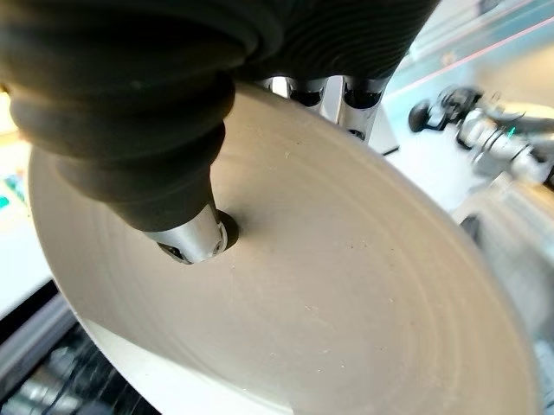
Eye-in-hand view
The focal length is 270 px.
Which is closer to the camera if you compare point (29,178) and point (209,175)?
1. point (209,175)
2. point (29,178)
Answer: 1
Taking 10 inches as the threshold, is point (247,379) beyond it from the camera?
1. No
2. Yes
Answer: 1
Point (310,62) — depth?
1. 3 inches
2. 1 inch
Answer: 1
How far apart are point (495,362) and point (310,62) in real space, point to point?
1. 9 inches
2. 3 inches
3. 6 inches
4. 4 inches
Answer: 4
What's the distance from my viewpoint to point (443,333)?
1. 2 inches
2. 7 inches
3. 4 inches
4. 14 inches
Answer: 3
Tell me the distance from the viewpoint to point (383,60).
1. 2 inches
2. 3 inches
Answer: 2
